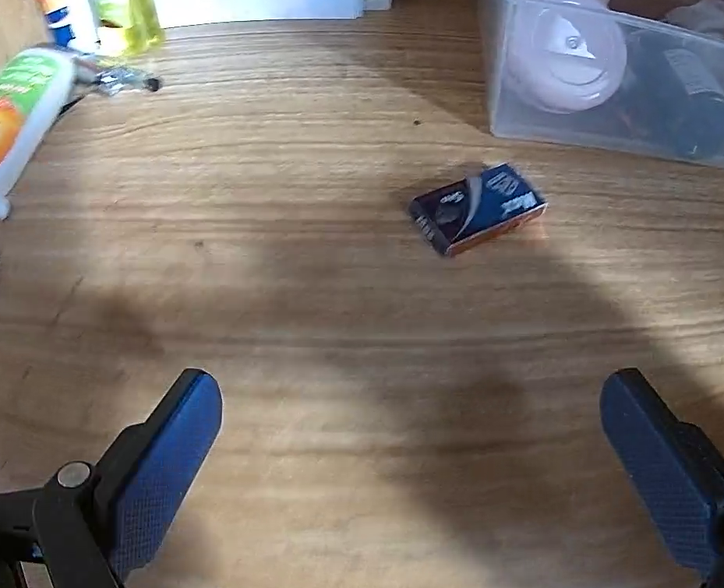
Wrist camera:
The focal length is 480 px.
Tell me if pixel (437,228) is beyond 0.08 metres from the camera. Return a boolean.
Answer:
True
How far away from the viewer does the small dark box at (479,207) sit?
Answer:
About 0.176 metres.
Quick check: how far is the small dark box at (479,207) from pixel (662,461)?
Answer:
The distance is about 0.124 metres.
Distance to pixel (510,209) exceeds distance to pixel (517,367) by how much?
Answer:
The gap is 0.026 metres.
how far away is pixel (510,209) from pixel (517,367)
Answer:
It comes to 0.063 metres.
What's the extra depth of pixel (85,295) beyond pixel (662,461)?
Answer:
By about 0.094 metres.
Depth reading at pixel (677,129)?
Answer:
Approximately 0.184 metres.
